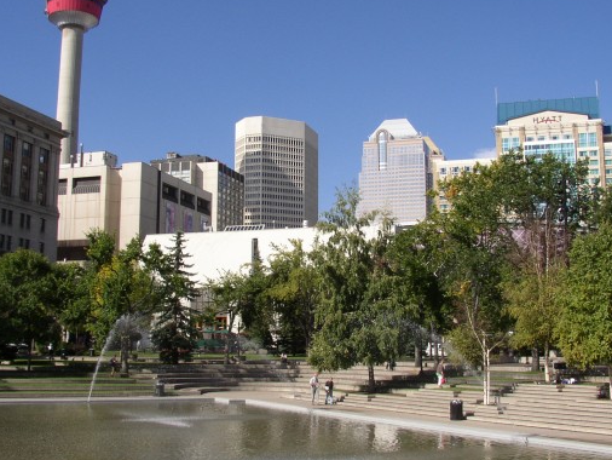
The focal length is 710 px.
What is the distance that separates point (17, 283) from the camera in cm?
5864

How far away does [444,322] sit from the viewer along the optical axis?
5659 cm

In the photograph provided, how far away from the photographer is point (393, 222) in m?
49.8

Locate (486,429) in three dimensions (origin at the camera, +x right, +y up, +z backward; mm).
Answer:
(7477, -8226, -29192)

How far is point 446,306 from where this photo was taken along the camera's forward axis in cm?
5503

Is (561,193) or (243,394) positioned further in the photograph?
(561,193)

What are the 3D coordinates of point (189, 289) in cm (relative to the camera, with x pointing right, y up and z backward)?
(-1044, -536, -6326)

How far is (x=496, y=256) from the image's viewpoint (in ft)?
176

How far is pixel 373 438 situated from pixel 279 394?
24.2 meters

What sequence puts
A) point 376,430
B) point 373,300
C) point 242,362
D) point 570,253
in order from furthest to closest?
1. point 242,362
2. point 373,300
3. point 570,253
4. point 376,430

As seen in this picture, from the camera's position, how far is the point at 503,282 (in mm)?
49824

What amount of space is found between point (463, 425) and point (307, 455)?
33.9 feet

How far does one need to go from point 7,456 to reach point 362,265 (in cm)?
2746

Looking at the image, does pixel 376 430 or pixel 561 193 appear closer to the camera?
pixel 376 430

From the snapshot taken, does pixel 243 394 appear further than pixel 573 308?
Yes

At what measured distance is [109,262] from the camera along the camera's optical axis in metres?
65.7

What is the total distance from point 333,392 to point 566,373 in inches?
588

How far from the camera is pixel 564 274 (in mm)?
40424

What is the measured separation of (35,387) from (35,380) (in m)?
1.14

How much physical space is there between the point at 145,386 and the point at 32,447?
26329 mm

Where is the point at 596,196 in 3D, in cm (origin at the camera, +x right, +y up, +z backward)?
(2470, 282, -6004)

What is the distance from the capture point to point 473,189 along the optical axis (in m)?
60.8

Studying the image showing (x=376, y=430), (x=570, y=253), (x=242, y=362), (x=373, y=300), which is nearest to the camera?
(x=376, y=430)
